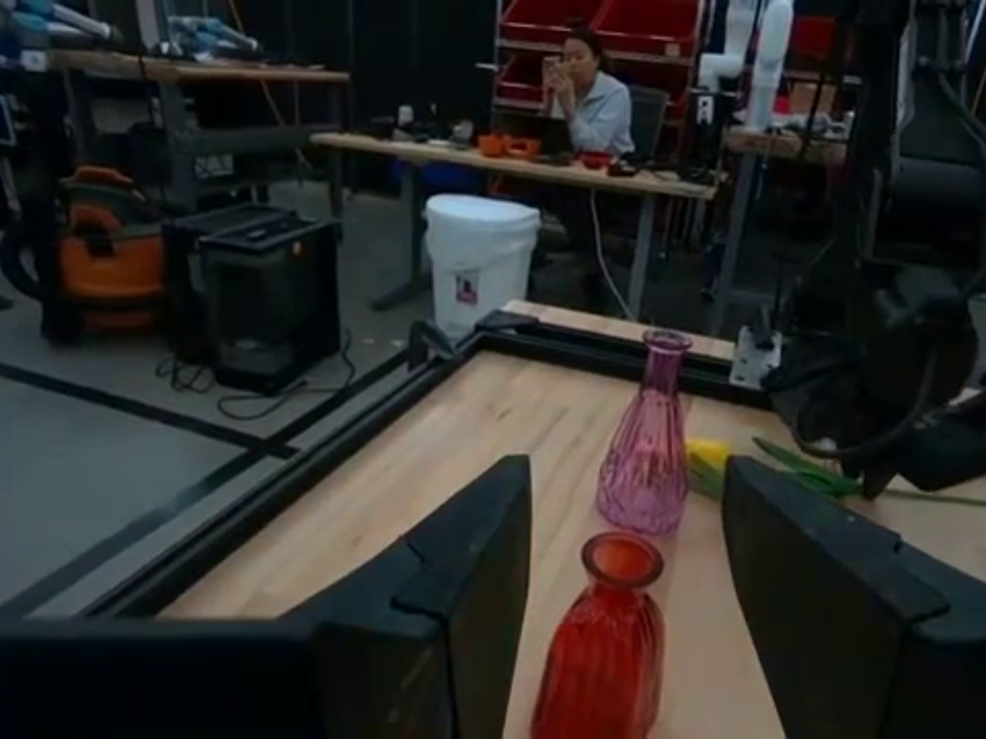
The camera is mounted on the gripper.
Would cropping away the right half of the photo leave the pink vase near (648,436) in it? Answer: No
Suppose someone insists the red vase near (602,647) is not closer to the camera than the pink vase near (648,436). Are they right or wrong? Answer: Wrong
Which side of the gripper, right or left, faces away from the pink vase near (648,436) in the camera image? Answer: Left
If a printer prints this photo starting from its bottom edge, which of the pink vase near (648,436) or the red vase near (602,647) gets printed first? Answer: The red vase
